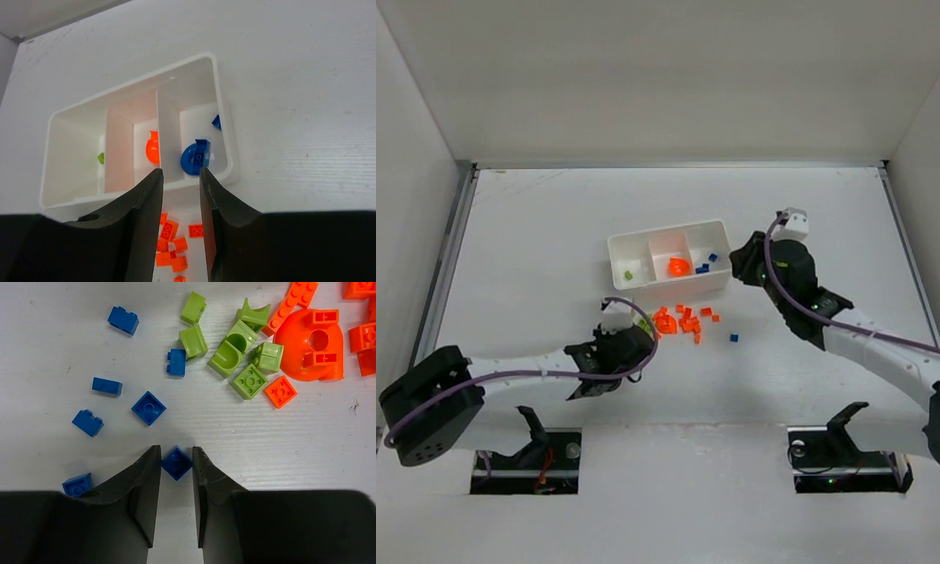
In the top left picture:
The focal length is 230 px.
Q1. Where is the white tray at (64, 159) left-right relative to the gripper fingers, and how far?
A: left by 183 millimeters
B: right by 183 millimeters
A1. A

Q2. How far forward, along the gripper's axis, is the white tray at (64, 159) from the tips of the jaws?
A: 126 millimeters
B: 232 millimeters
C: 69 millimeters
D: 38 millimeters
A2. A

